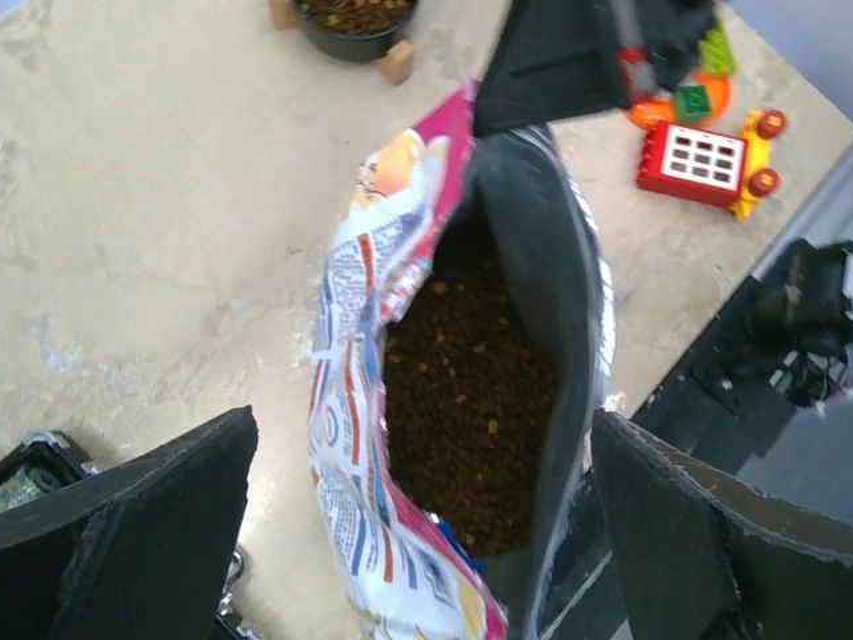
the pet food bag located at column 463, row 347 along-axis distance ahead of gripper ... 20 centimetres
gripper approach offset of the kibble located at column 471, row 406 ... 16 centimetres
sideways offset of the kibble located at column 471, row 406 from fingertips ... right: 2 centimetres
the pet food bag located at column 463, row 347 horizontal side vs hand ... right
